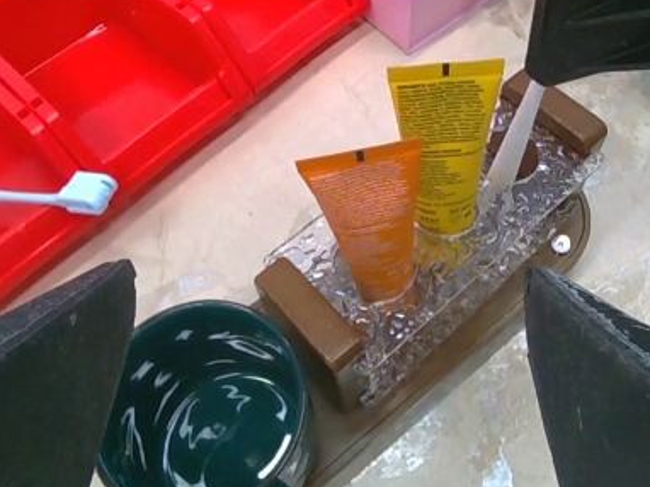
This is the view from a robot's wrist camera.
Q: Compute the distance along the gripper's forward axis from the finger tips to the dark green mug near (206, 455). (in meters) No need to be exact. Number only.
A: 0.03
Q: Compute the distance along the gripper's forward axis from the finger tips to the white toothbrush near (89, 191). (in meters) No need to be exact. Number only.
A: 0.17
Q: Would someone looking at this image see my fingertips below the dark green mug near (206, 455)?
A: no
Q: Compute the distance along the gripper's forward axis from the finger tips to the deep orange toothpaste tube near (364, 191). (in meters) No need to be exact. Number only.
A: 0.08
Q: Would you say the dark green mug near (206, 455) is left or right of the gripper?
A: left
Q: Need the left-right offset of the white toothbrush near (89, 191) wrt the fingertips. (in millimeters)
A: 149 left
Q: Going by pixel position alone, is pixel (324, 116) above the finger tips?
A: yes
